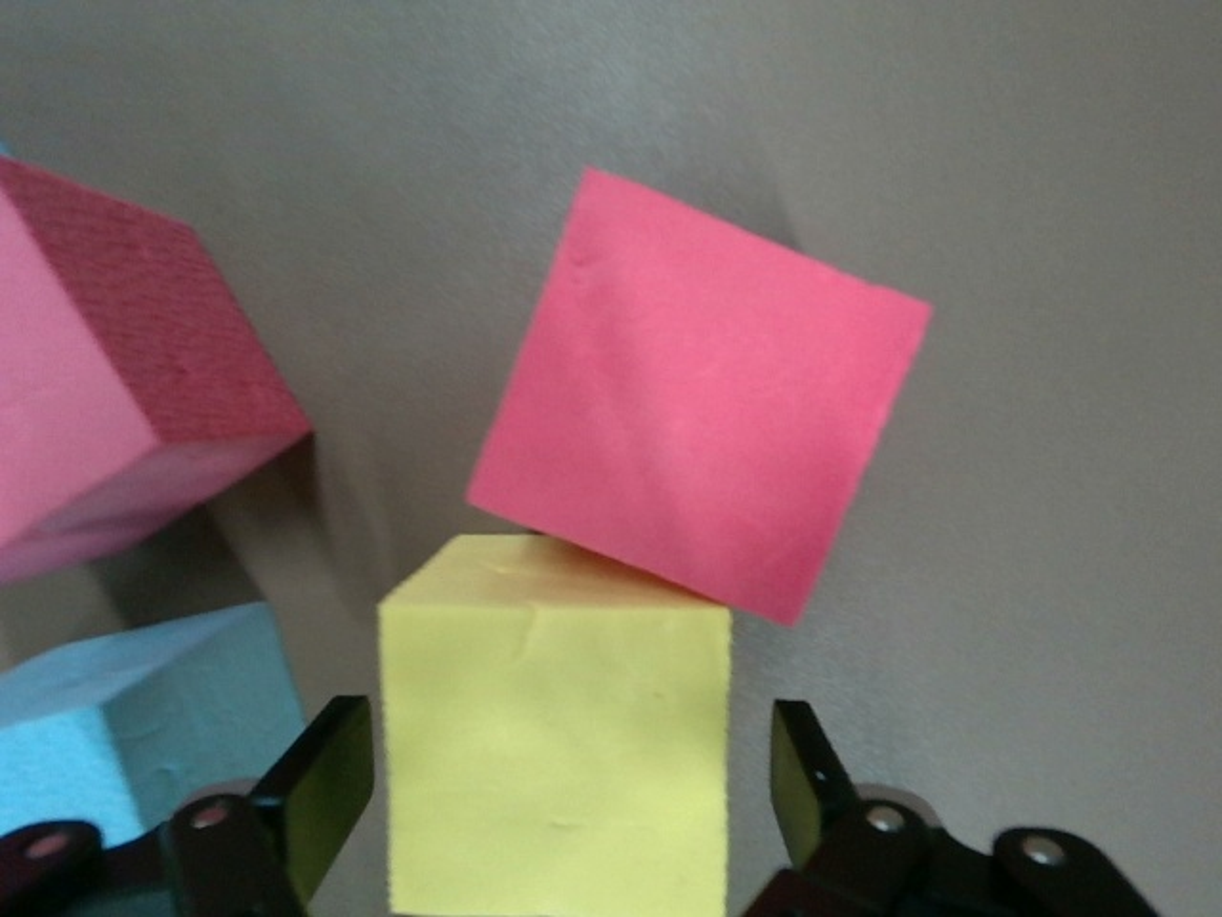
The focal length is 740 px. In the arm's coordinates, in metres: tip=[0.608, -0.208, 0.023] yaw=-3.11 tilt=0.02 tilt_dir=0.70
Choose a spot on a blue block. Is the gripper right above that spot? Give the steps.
Blue block: at (128, 721)
Spot straight below the gripper: (570, 746)
Error right in the picture ≈ -0.081 m
Error up in the picture ≈ 0.018 m
Picture right, in the arm's axes = (cos(yaw), sin(yaw)) = (cos(-3.11), sin(-3.11)) = (-1.000, -0.032)
Picture up, in the arm's axes = (-sin(yaw), cos(yaw)) = (0.032, -1.000)
Move = error right * picture right + error up * picture up = -0.081 * (-1.000, -0.032) + 0.018 * (0.032, -1.000) = (0.082, -0.015) m
Target = tip + move = (0.608, -0.208) + (0.082, -0.015) = (0.690, -0.223) m
Length of the move = sqrt(0.082^2 + (-0.015)^2) = 0.083 m
Lined up (within 0.02 m)? 0.083 >= 0.02, so no
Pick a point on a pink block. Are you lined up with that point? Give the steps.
Pink block: at (707, 381)
Spot straight below the gripper: (570, 746)
Error right in the picture ≈ 0.028 m
Error up in the picture ≈ 0.079 m
Picture right, in the arm's axes = (cos(yaw), sin(yaw)) = (cos(-3.11), sin(-3.11)) = (-1.000, -0.032)
Picture up, in the arm's axes = (-sin(yaw), cos(yaw)) = (0.032, -1.000)
Move = error right * picture right + error up * picture up = 0.028 * (-1.000, -0.032) + 0.079 * (0.032, -1.000) = (-0.025, -0.080) m
Target = tip + move = (0.608, -0.208) + (-0.025, -0.080) = (0.583, -0.288) m
Length of the move = sqrt((-0.025)^2 + (-0.080)^2) = 0.084 m
Lined up (within 0.02 m)? 0.084 >= 0.02, so no
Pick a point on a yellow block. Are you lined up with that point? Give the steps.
Yellow block: at (558, 679)
Spot straight below the gripper: (570, 746)
Error right in the picture ≈ 0.001 m
Error up in the picture ≈ 0.028 m
Picture right, in the arm's axes = (cos(yaw), sin(yaw)) = (cos(-3.11), sin(-3.11)) = (-1.000, -0.032)
Picture up, in the arm's axes = (-sin(yaw), cos(yaw)) = (0.032, -1.000)
Move = error right * picture right + error up * picture up = 0.001 * (-1.000, -0.032) + 0.028 * (0.032, -1.000) = (0.000, -0.028) m
Target = tip + move = (0.608, -0.208) + (0.000, -0.028) = (0.608, -0.236) m
Length of the move = sqrt(0.000^2 + (-0.028)^2) = 0.028 m
Lined up (within 0.02 m)? 0.028 >= 0.02, so no
